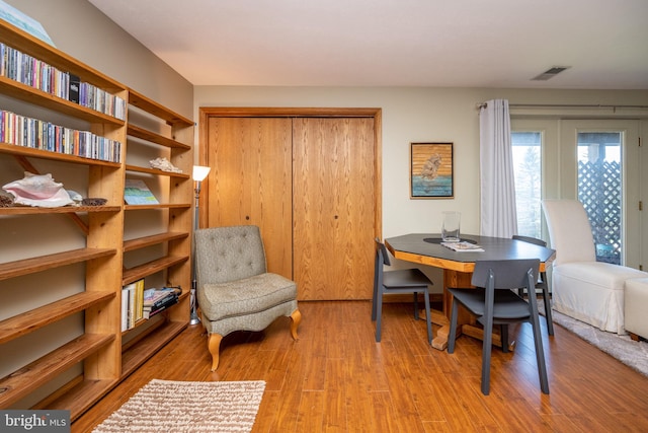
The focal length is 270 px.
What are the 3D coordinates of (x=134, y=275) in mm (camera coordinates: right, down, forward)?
(-1278, 395, 1850)

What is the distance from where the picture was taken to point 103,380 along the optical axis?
1.71 meters

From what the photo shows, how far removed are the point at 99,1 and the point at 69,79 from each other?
31.4 inches

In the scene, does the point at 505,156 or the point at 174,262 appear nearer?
the point at 174,262

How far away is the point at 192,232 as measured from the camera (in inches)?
105

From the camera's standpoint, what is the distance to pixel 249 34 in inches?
84.0

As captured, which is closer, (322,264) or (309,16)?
(309,16)

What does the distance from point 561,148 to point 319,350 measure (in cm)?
358

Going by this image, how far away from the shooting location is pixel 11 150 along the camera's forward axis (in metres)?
1.12

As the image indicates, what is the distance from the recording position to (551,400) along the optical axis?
1560mm

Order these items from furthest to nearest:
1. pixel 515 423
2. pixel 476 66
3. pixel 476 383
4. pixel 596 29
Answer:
pixel 476 66
pixel 596 29
pixel 476 383
pixel 515 423

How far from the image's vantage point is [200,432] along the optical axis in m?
1.34

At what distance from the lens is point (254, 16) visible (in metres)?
1.92

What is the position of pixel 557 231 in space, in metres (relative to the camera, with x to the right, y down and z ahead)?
(2.35, 0.15, 2.76)

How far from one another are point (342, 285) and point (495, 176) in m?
2.09

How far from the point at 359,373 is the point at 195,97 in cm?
317

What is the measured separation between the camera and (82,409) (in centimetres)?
146

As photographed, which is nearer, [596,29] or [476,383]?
[476,383]

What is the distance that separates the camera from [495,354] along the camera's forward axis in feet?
6.72

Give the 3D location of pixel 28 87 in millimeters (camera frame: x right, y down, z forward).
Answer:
(-1267, -552, 1180)

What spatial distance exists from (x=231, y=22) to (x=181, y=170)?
4.21 ft

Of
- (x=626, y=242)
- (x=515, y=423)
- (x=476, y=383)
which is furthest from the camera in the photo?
(x=626, y=242)

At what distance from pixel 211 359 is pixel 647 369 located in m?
2.95
